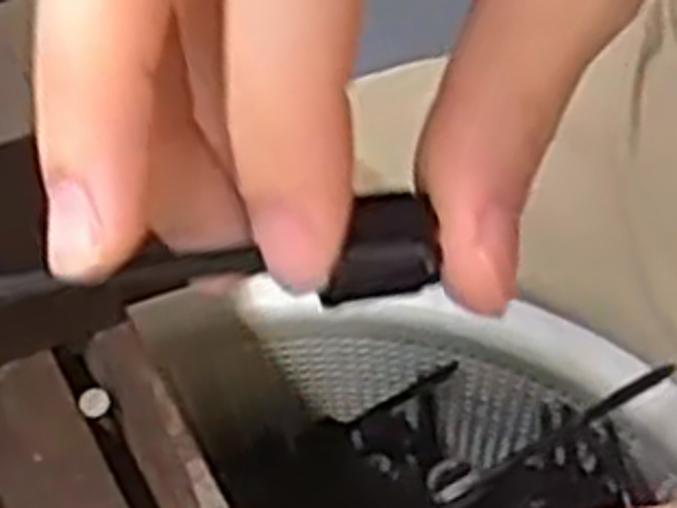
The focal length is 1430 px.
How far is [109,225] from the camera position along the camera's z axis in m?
0.170

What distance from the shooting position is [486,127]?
0.616 feet

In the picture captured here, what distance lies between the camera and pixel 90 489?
0.264 m

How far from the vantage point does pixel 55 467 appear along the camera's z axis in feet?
0.868

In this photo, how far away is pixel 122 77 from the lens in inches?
6.66

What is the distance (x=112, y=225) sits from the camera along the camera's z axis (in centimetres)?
17.0

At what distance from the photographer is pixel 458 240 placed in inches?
7.20

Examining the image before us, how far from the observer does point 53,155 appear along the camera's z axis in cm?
17.0

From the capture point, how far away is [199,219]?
194 mm
